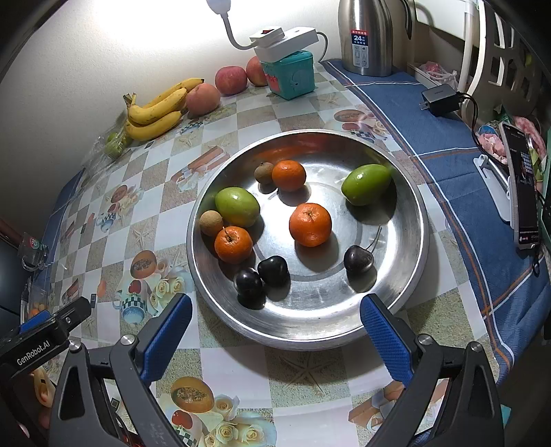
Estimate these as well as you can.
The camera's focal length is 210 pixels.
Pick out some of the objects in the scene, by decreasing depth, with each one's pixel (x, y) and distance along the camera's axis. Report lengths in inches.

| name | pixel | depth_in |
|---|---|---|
| yellow banana bunch | [144, 133] | 14.7 |
| red apple | [232, 80] | 14.1 |
| yellow banana bunch | [189, 84] | 14.0 |
| red apple | [255, 72] | 13.8 |
| yellow banana bunch | [174, 101] | 13.7 |
| teal plastic box | [290, 77] | 11.4 |
| green oval fruit | [237, 206] | 8.1 |
| green oval fruit | [365, 184] | 7.3 |
| dark cherry | [273, 270] | 7.2 |
| dark cherry | [247, 282] | 7.0 |
| round metal tray | [319, 308] | 7.0 |
| dark cherry | [357, 260] | 6.7 |

